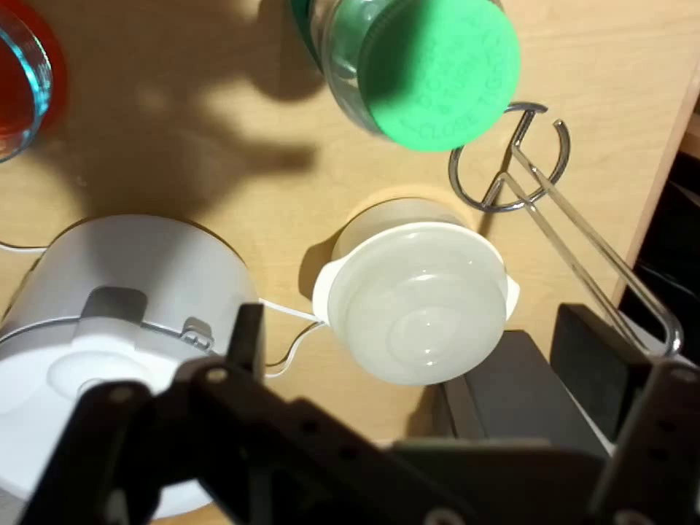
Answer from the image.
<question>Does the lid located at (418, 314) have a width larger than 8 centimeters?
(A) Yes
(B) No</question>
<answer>A</answer>
